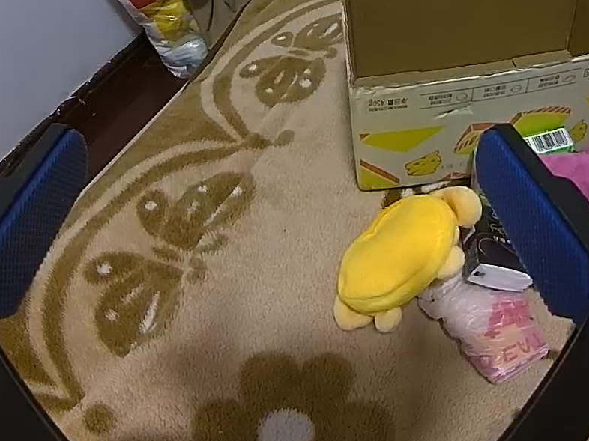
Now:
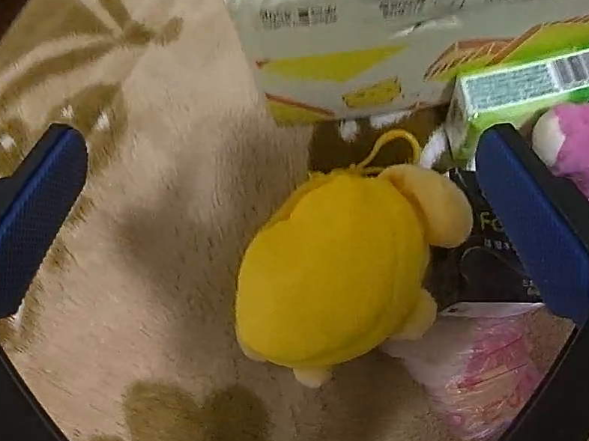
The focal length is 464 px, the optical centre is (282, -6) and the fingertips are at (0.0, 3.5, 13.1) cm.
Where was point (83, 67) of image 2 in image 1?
[214, 161]
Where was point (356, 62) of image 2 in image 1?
[414, 137]
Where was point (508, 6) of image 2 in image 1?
[498, 99]
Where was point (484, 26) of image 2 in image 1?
[486, 113]
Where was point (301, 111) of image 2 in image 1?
[379, 178]
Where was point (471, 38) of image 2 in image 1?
[480, 122]
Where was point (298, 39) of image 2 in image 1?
[385, 119]
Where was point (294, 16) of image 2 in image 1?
[386, 103]
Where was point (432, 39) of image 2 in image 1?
[457, 122]
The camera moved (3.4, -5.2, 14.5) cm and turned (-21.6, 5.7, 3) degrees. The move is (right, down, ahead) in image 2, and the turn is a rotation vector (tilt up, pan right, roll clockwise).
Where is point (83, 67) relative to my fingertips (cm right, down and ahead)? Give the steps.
Same point in image 1: (214, 161)
Lens distortion: too large to triangulate
Estimated depth ≈ 29.6 cm
Right of the camera ≈ -13.7 cm
Down from the camera ≈ 5.0 cm
Offset = (right, down, depth) − fingertips = (-13.7, 5.0, 29.6) − (0.0, 3.5, 13.1) = (-13.7, 1.5, 16.5) cm
Between the fingers? no
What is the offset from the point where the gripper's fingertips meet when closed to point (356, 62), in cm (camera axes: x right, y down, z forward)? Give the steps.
Same point in image 1: (414, 137)
Lens distortion: too large to triangulate
Estimated depth ≈ 18.1 cm
Right of the camera = (x − centre x) × depth ÷ focal length = (356 − 282) × 18.1 ÷ 464 = 2.9 cm
Down from the camera = (y − centre y) × depth ÷ focal length = (62 − (-6)) × 18.1 ÷ 464 = 2.7 cm
Offset = (right, down, depth) − fingertips = (2.9, 2.7, 18.1) − (0.0, 3.5, 13.1) = (2.9, -0.8, 5.0) cm
Between the fingers? no
